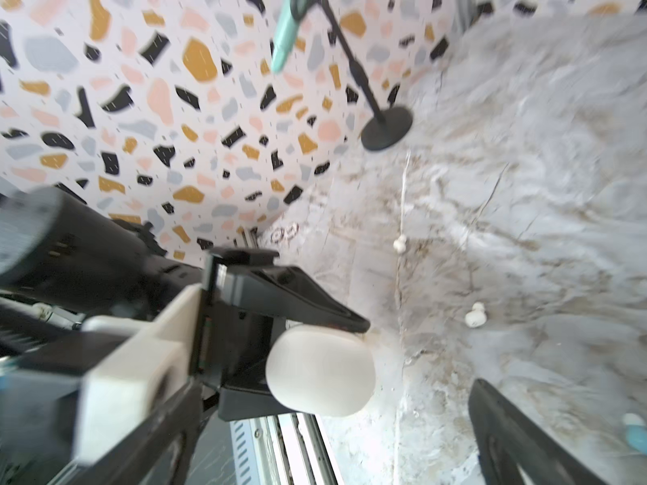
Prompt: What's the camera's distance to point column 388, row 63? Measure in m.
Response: 0.627

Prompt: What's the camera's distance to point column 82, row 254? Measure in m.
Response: 0.157

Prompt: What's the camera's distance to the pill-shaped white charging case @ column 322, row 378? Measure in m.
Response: 0.140

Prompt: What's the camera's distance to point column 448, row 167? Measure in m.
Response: 0.435

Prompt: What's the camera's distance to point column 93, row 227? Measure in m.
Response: 0.163

